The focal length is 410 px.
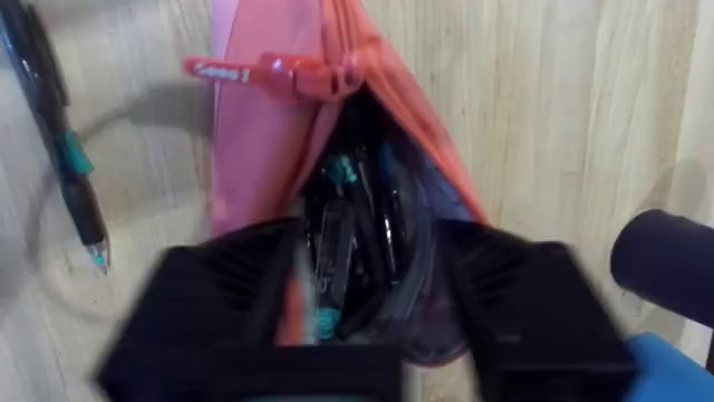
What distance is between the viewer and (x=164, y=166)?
0.230 metres

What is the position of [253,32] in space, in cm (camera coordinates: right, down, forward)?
(-4.9, -7.3, 18.4)

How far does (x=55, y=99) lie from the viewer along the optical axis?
0.204 m

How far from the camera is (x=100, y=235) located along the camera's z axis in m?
0.225

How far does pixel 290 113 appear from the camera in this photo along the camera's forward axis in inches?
7.51

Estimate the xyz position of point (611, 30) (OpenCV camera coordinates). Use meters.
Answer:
(0.176, -0.116, 0.287)

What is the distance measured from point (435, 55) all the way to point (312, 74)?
0.108 metres

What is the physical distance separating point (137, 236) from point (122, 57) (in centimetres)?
9.8

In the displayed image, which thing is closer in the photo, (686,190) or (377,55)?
(377,55)

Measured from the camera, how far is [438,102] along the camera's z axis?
265 mm

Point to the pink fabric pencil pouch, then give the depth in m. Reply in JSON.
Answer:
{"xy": [262, 145], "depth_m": 0.198}

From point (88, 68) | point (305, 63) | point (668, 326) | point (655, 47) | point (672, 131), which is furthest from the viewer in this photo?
point (668, 326)

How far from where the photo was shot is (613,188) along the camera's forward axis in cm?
32.4

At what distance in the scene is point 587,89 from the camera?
29.4 cm

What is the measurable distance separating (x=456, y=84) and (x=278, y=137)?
0.432 ft

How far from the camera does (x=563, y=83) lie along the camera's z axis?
287mm

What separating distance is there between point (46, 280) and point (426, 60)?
25.6 cm

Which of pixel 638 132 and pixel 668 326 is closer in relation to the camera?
pixel 638 132
